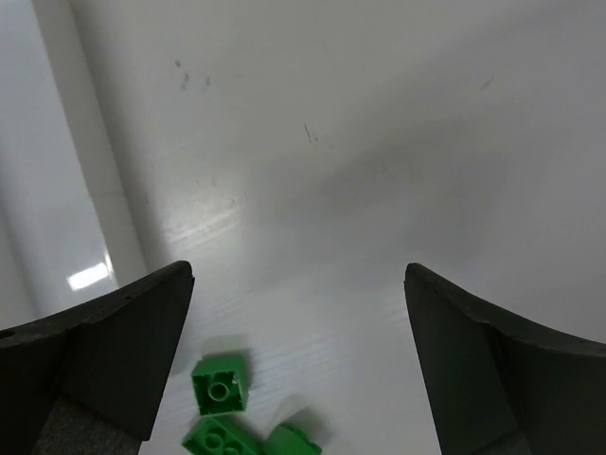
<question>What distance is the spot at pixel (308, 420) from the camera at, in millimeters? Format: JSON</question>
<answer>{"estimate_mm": 270}</answer>
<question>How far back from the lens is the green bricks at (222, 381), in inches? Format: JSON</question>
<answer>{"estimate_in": 9.6}</answer>
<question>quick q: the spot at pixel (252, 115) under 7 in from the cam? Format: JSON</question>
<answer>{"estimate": false}</answer>
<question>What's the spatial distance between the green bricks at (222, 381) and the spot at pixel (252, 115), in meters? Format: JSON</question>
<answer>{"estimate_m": 0.175}</answer>
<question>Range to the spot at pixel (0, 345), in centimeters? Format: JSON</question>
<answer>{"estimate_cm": 6.9}</answer>
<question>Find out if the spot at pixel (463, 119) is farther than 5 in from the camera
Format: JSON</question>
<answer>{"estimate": true}</answer>
